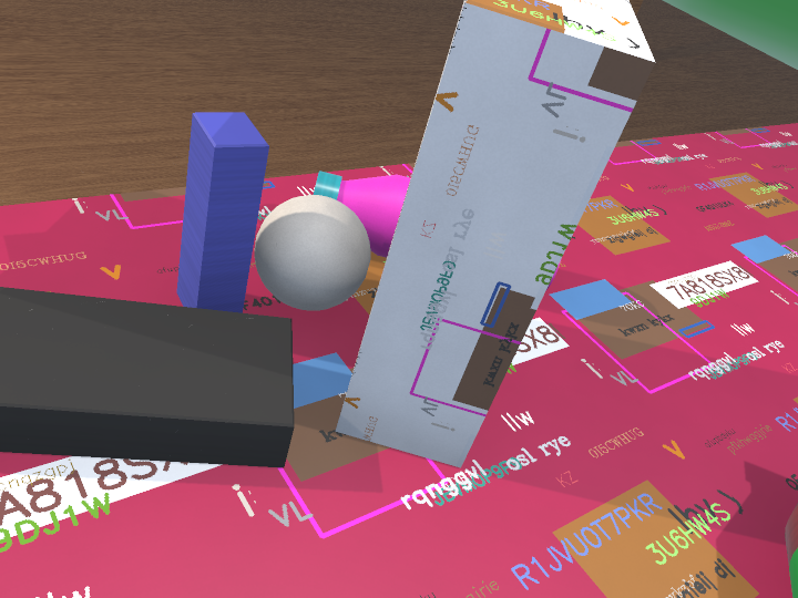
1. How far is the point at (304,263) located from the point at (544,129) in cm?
15
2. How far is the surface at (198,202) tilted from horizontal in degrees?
90
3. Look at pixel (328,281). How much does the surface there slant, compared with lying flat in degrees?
81
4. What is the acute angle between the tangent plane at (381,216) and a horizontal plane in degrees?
65
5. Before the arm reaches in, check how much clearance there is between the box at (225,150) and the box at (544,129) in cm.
6
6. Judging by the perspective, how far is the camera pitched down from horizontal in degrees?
37
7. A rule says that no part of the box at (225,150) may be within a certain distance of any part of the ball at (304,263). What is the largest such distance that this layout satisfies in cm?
1
